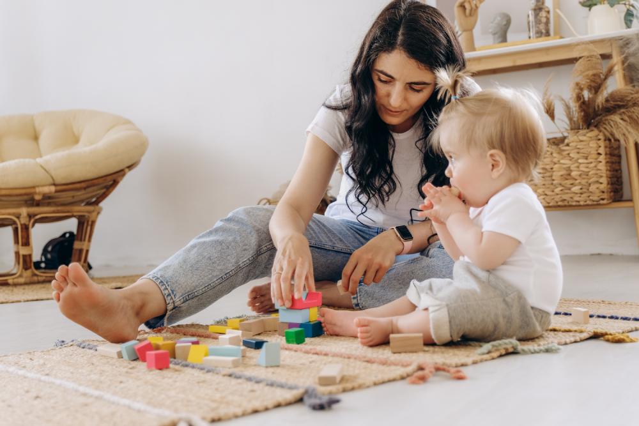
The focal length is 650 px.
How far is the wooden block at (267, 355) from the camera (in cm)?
89.4
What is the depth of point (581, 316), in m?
1.204
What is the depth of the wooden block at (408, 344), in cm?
95.1
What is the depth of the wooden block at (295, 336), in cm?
106.7
